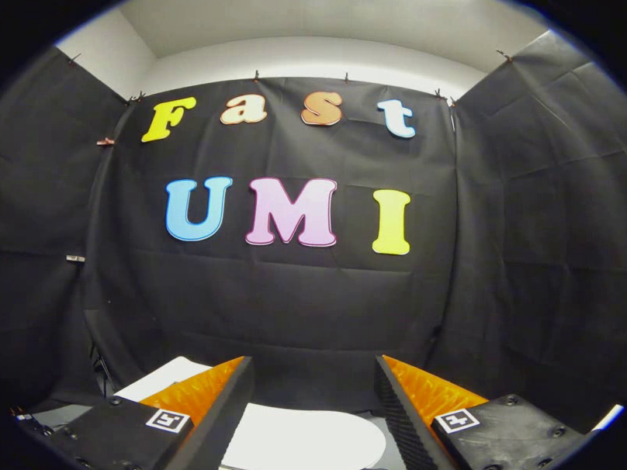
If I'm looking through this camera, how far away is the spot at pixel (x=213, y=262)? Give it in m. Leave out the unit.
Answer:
0.924
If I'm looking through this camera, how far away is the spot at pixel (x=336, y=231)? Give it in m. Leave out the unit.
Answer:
0.970
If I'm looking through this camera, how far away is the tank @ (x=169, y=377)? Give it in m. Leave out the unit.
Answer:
0.472
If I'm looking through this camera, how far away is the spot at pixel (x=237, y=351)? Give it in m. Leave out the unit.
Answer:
0.875
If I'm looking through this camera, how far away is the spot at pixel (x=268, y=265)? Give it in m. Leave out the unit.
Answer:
0.929
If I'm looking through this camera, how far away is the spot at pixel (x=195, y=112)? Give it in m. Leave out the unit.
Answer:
1.108
